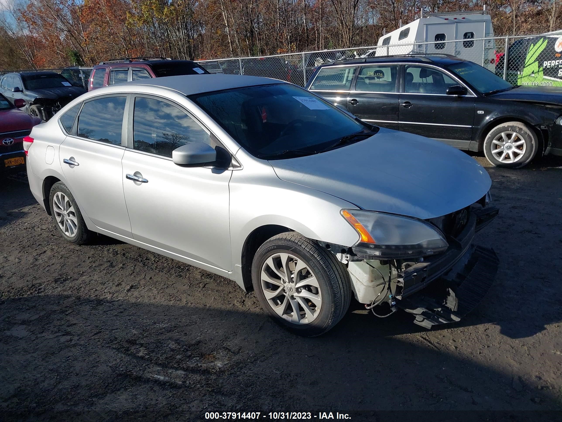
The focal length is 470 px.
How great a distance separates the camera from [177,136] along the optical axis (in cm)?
388

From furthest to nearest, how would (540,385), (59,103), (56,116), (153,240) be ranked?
(59,103), (56,116), (153,240), (540,385)

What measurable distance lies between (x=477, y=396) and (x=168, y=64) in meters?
10.2

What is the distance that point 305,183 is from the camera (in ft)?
10.4

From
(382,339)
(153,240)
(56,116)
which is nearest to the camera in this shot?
(382,339)

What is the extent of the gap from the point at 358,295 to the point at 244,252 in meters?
0.94

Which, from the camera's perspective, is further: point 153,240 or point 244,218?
point 153,240

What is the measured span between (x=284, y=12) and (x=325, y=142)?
64.4ft

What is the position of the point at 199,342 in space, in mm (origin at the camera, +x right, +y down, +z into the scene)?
(-598, 960, 3416)

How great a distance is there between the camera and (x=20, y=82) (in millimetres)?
14836

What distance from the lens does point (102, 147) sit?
4445mm

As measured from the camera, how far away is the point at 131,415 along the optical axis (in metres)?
2.74

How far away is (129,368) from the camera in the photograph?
316 centimetres

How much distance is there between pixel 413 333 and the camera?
10.9ft

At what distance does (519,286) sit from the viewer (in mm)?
3850

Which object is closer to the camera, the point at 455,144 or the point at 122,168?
the point at 122,168

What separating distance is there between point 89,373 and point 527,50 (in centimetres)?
1280

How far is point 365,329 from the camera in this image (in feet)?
11.3

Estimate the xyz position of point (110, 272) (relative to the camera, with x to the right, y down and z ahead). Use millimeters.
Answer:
(-1704, 617, 4668)

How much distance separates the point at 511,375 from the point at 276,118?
2.60m

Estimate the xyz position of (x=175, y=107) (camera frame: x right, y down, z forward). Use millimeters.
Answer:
(-883, -868, 3910)

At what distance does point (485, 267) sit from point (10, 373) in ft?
11.6

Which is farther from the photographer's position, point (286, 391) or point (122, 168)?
point (122, 168)
